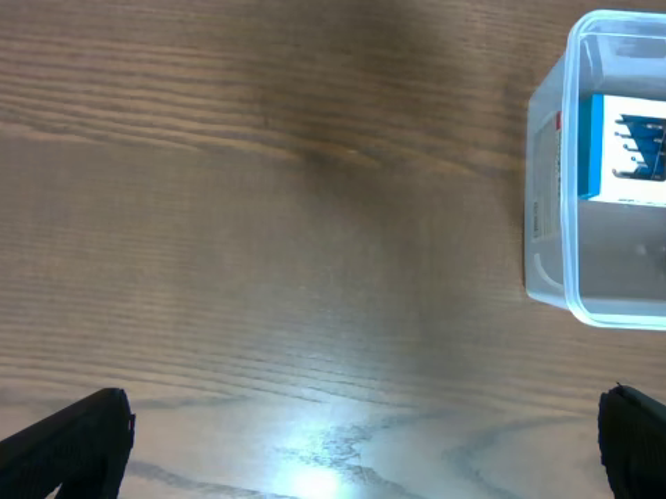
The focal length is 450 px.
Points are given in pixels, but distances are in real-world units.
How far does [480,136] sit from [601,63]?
0.099 m

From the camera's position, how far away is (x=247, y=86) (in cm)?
35.5

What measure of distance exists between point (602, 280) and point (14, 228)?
446 millimetres

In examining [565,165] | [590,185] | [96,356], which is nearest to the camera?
[565,165]

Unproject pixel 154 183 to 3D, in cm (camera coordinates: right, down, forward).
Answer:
(-13.2, -4.9, 35.2)

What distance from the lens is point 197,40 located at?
360 millimetres

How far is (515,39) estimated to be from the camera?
1.147 ft

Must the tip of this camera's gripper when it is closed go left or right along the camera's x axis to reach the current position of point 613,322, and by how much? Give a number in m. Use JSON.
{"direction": "right", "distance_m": 0.149}

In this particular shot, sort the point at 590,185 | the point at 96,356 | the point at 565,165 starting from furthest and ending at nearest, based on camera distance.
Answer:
1. the point at 96,356
2. the point at 590,185
3. the point at 565,165

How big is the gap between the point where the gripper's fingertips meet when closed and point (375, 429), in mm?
258

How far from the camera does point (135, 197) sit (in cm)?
35.2

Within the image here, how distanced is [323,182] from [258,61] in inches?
4.25

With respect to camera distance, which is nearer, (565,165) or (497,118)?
(565,165)

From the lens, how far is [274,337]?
0.340m

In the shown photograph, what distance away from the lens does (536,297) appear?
1.072 feet

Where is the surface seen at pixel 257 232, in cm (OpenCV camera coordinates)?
(-5.6, -1.3, 34.6)

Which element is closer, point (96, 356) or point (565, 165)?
point (565, 165)

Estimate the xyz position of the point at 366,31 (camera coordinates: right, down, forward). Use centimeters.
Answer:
(2.8, -17.3, 35.5)

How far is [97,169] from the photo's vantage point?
0.355 m

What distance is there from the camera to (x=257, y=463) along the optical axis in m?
0.333

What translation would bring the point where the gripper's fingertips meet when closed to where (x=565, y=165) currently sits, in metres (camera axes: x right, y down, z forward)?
(0.125, -0.082, 0.151)

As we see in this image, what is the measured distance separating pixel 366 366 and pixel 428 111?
202 mm

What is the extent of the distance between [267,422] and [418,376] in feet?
0.381

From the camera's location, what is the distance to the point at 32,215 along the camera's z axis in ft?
1.161

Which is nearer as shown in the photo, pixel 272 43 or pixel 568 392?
pixel 568 392

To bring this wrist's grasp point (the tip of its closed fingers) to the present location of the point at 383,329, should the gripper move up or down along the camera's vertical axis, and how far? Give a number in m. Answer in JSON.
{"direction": "down", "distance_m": 0.026}

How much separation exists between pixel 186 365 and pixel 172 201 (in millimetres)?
122
